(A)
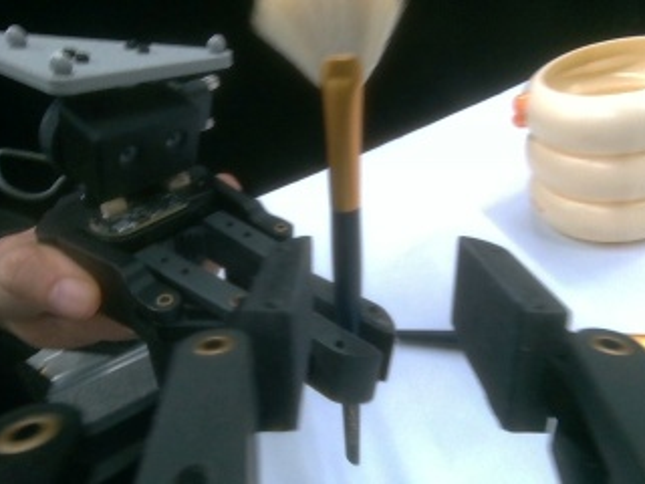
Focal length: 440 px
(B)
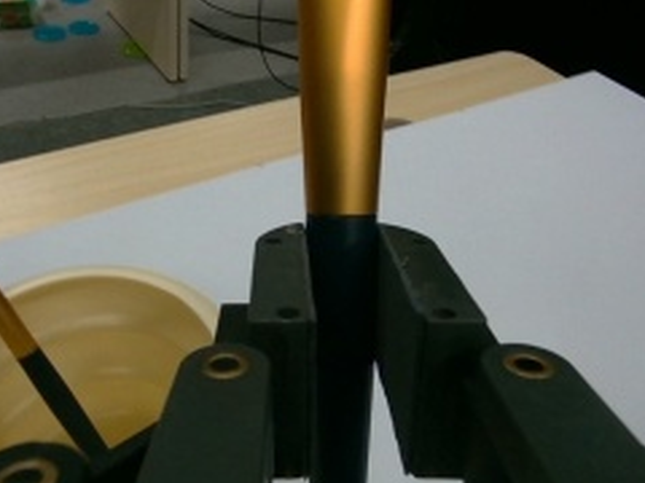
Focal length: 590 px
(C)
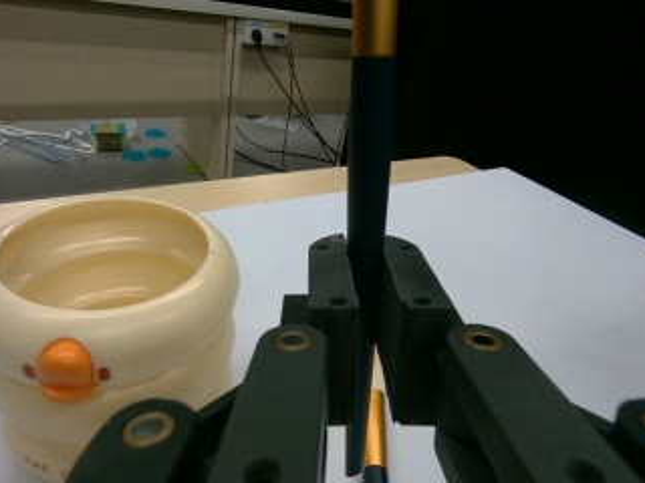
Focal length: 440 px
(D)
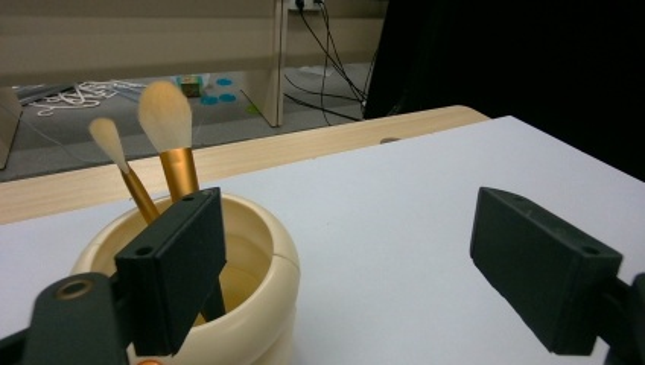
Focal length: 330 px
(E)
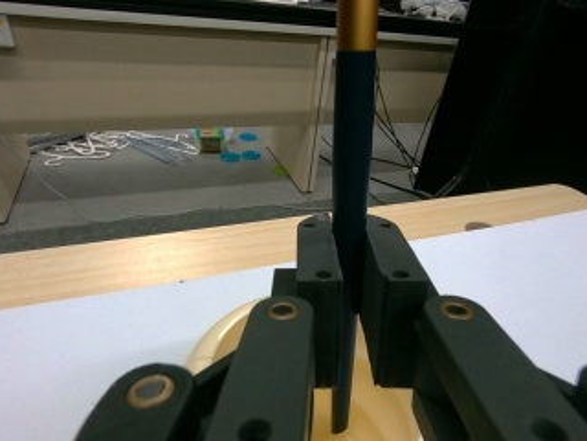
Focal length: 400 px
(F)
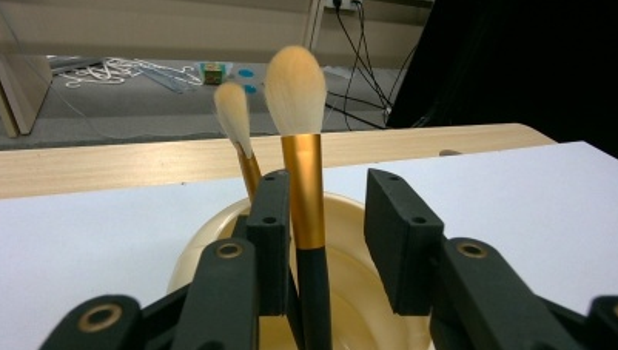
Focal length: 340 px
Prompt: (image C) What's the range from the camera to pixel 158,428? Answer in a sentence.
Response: The estimated depth of pixel 158,428 from the camera is 2 inches.

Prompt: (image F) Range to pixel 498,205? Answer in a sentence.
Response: The camera sees pixel 498,205 at a depth of 14 inches.

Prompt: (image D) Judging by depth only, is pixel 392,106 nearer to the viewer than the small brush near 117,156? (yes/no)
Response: no

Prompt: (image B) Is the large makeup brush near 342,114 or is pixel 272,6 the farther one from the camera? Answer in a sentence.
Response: As for the large makeup brush near 342,114 and pixel 272,6, the farther away is pixel 272,6.

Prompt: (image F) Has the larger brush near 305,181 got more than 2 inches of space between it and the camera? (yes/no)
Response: yes

